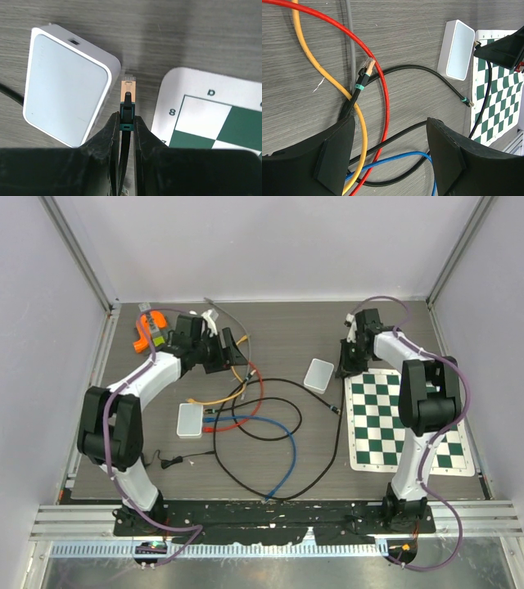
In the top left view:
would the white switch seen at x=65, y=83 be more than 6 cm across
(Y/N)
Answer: Y.
